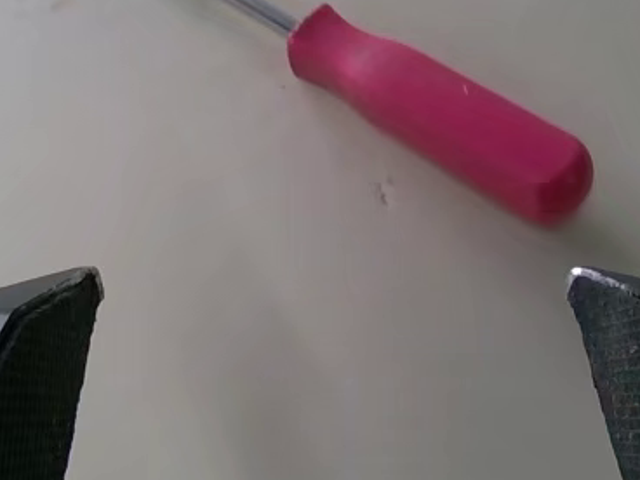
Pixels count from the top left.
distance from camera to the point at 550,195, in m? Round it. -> 0.15
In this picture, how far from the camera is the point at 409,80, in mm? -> 172
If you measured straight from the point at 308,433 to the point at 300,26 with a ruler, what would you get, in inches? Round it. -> 4
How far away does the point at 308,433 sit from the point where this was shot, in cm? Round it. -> 14
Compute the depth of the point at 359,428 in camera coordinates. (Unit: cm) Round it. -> 14
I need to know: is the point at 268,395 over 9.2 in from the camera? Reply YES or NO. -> NO
